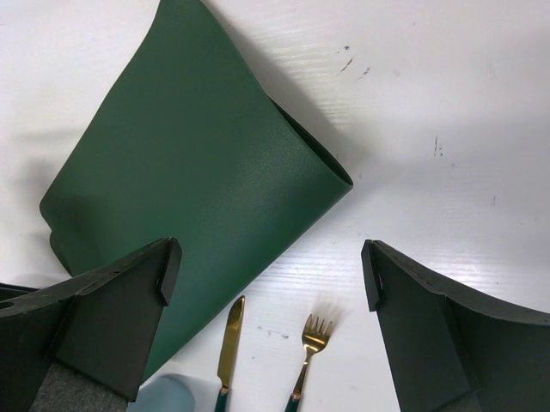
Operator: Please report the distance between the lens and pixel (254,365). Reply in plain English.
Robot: The scene depth at pixel (254,365) is 13.3 inches.
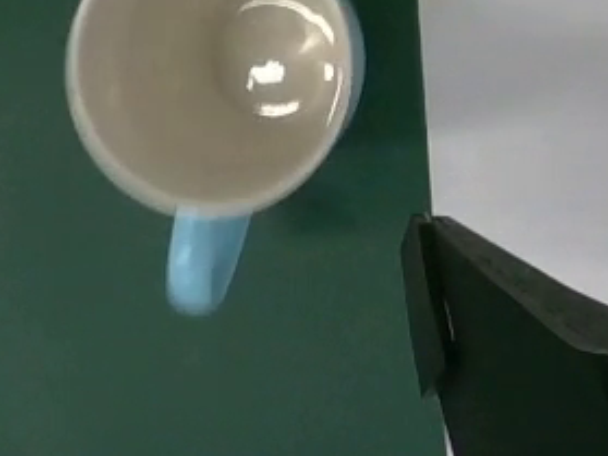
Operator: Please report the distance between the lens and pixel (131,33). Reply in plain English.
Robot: The scene depth at pixel (131,33) is 9.5 inches.
